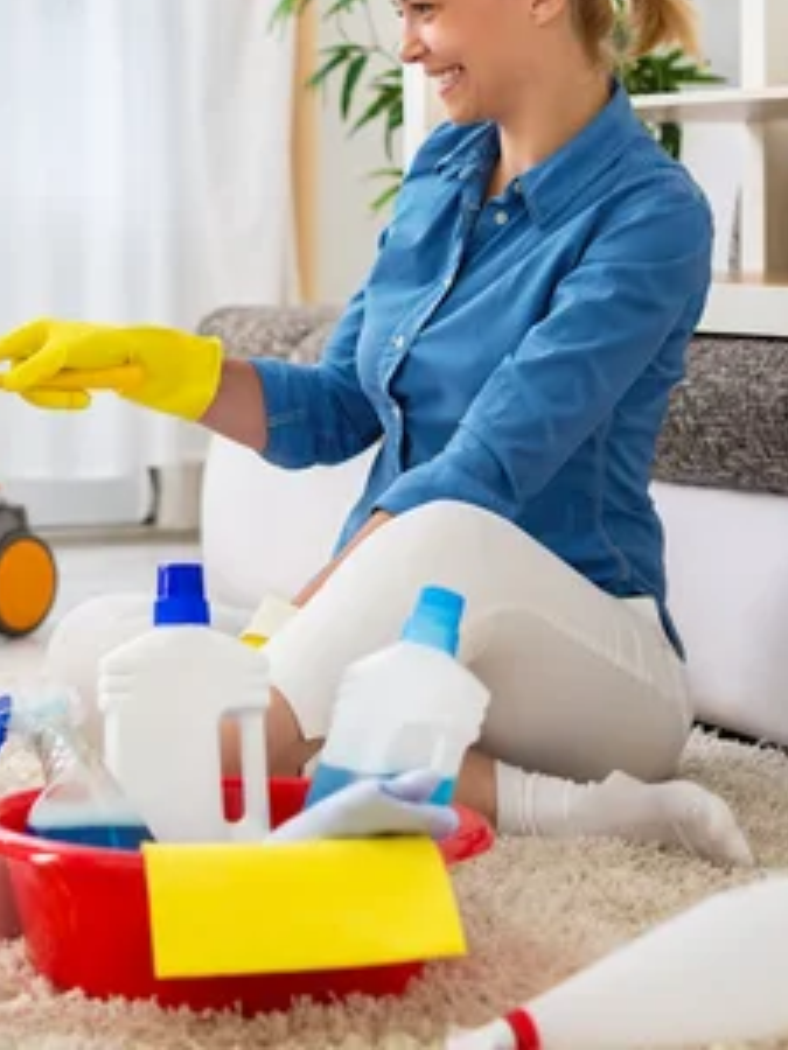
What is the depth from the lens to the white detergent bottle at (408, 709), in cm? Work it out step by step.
Opposite edges: (459, 593), (307, 806)
Real size parallel to the image plane: about 20.4 cm
Size in the image = sqrt((459 - 307)^2 + (806 - 593)^2) = 262 px
Focal length: about 4430 px
Distance from the camera = focal length * real size / size in the image = 4430 * 20.4 / 262 = 344.9 cm
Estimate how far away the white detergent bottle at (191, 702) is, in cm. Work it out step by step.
Opposite edges: (184, 563), (184, 843)
Real size parallel to the image plane: about 21.9 cm
Size in the image = 843 - 563 = 280 px
Distance from the camera = focal length * real size / size in the image = 4430 * 21.9 / 280 = 346.5 cm
